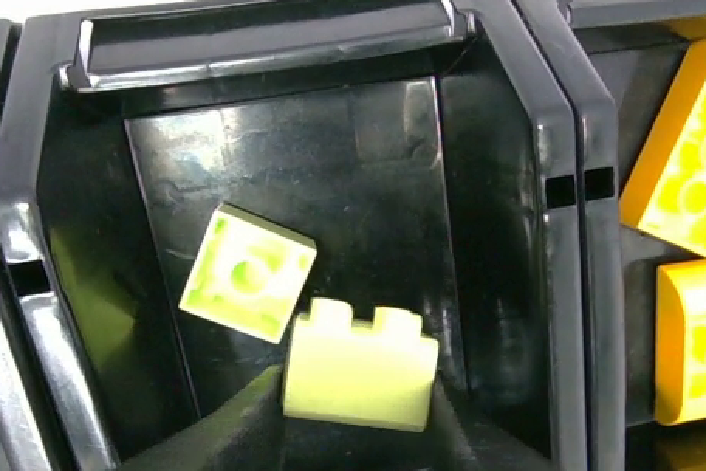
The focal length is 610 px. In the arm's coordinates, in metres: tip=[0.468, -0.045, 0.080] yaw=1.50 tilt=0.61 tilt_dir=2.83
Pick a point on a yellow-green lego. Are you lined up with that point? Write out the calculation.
Yellow-green lego: at (253, 264)
Where the gripper would land if lowered straight down: (356, 377)
Gap right in the picture ≈ -0.025 m
Gap up in the picture ≈ 0.019 m
Picture right, in the arm's axes = (cos(yaw), sin(yaw)) = (cos(1.50), sin(1.50)) = (0.071, 0.997)
Picture up, in the arm's axes = (-sin(yaw), cos(yaw)) = (-0.997, 0.071)
Move = gap right × picture right + gap up × picture up = -0.025 × (0.071, 0.997) + 0.019 × (-0.997, 0.071) = (-0.021, -0.024) m
Goal = tip + move = (0.468, -0.045) + (-0.021, -0.024) = (0.447, -0.069) m
Length of the move = √((-0.021)² + (-0.024)²) = 0.032 m
Lined up (within 0.02 m)? 0.032 ≥ 0.02, so no
